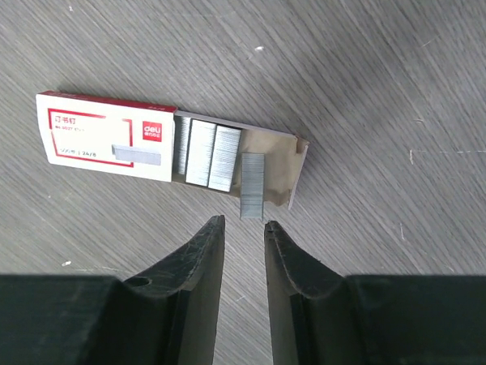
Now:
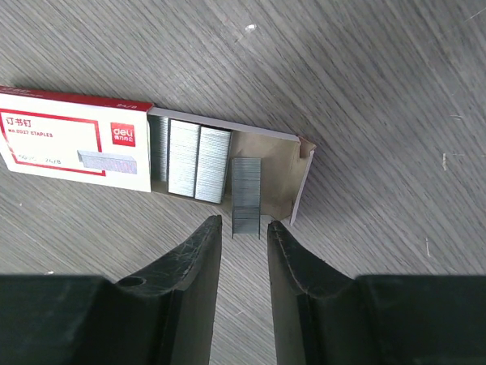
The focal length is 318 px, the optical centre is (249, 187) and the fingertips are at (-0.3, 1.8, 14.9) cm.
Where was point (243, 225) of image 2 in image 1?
[248, 210]
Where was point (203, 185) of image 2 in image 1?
[216, 175]
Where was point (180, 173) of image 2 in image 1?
[197, 165]
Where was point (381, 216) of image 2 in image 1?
[362, 204]
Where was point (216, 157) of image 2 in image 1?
[228, 151]
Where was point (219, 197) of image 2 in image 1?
[228, 186]
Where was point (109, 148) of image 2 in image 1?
[139, 143]
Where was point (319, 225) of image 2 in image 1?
[311, 213]
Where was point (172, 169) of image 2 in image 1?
[190, 162]
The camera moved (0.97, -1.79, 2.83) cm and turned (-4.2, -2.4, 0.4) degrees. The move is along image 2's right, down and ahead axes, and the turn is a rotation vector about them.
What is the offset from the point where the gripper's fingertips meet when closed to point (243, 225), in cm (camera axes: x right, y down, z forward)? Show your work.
In image 1: (248, 210)
Lens distortion: small
Corrected for the turn = (248, 210) rotated by (4.2, 2.4, -0.4) degrees = (261, 187)
Shift in y = 187 − 225 = -38 px
Pixels from centre = 187 − 187 = 0 px
Depth = (focal length × move down − pixels from centre × move ahead) ÷ shift = (318 × (-1.79) − 0 × 2.83) ÷ (-38) = (-569.22 − 0) ÷ (-38) = -569.22 ÷ (-38) = 15.0 cm
Right of the camera = (x − centre x) × depth ÷ focal length = (243 − 249) × 15.0 ÷ 318 = -0.3 cm
Down from the camera = (y − centre y) × depth ÷ focal length = (225 − 187) × 15.0 ÷ 318 = 1.8 cm
From the fingertips = (right, down, depth) − fingertips = (-0.3, 1.8, 15.0) − (-0.3, 1.8, 14.9) = (0.0, 0.0, 0.1) cm
Between the fingers? yes
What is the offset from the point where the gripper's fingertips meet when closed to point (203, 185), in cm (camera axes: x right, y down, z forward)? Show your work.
In image 1: (216, 175)
Lens distortion: small
Corrected for the turn = (216, 175) rotated by (4.2, 2.4, -0.4) degrees = (229, 152)
Shift in y = 152 − 185 = -33 px
Pixels from centre = 152 − 187 = -35 px
Depth = (focal length × move down − pixels from centre × move ahead) ÷ shift = (318 × (-1.79) − (-35) × 2.83) ÷ (-33) = (-569.22 − (-99.05)) ÷ (-33) = -470.17 ÷ (-33) = 14.2 cm
Right of the camera = (x − centre x) × depth ÷ focal length = (203 − 249) × 14.2 ÷ 318 = -2.1 cm
Down from the camera = (y − centre y) × depth ÷ focal length = (185 − 187) × 14.2 ÷ 318 = -0.1 cm
From the fingertips = (right, down, depth) − fingertips = (-2.1, -0.1, 14.2) − (-0.3, 1.8, 14.9) = (-1.8, -1.9, -0.7) cm
Between the fingers? maybe
